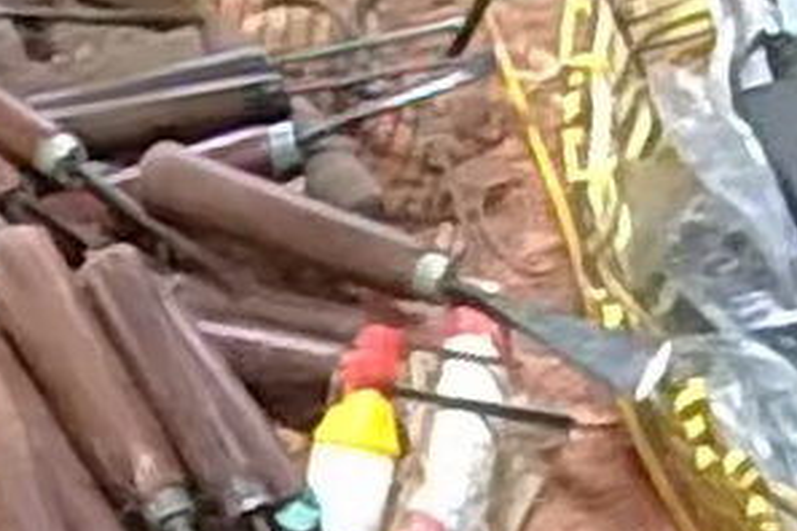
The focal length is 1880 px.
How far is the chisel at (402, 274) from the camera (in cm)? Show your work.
Edges: (137, 169), (668, 375)
Real span ~ 18.1 cm
Apparent span = sqrt((668 - 137)**2 + (375 - 169)**2) = 570 px
Depth = focal length * real span / apparent span = 1880 * 18.1 / 570 = 59.7 cm
